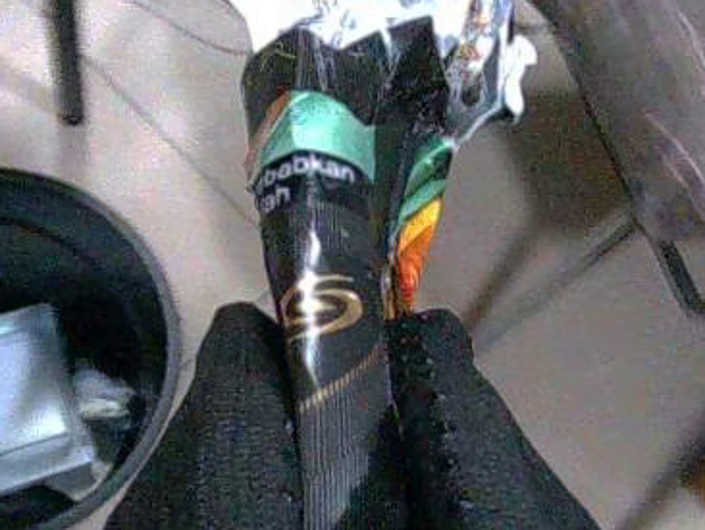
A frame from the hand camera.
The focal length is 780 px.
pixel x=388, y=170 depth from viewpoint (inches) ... 4.1
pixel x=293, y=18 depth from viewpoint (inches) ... 4.1
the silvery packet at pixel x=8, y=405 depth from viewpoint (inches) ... 23.7
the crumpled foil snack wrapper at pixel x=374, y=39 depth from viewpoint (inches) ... 4.1
